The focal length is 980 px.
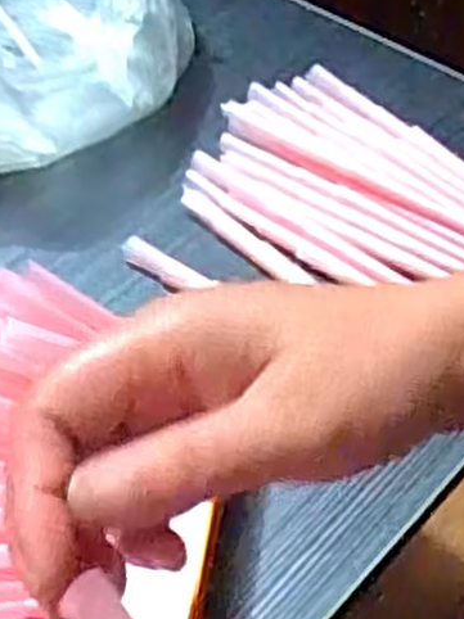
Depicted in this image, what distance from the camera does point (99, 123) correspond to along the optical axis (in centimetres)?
54.5

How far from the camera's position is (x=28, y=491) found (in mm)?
247

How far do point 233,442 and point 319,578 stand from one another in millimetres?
176

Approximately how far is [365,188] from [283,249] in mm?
61

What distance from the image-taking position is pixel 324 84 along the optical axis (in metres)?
0.603

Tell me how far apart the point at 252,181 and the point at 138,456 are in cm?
32.6

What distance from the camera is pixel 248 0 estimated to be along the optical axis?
670 millimetres

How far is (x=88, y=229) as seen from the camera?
0.545 meters

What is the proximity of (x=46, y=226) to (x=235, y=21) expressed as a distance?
20.7 cm

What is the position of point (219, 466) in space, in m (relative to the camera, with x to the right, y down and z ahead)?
(-0.003, 0.039, 0.241)

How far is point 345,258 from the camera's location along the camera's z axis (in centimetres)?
50.5

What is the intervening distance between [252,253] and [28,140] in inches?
5.31

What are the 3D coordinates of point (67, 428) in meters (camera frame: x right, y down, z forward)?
(-0.042, 0.031, 0.253)

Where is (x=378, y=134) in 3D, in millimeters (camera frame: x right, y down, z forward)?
(83, -99, 567)

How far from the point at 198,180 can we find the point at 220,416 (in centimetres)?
31.3

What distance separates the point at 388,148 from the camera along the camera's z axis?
0.560m

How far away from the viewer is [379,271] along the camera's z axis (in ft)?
1.648

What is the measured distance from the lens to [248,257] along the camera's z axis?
0.519 meters
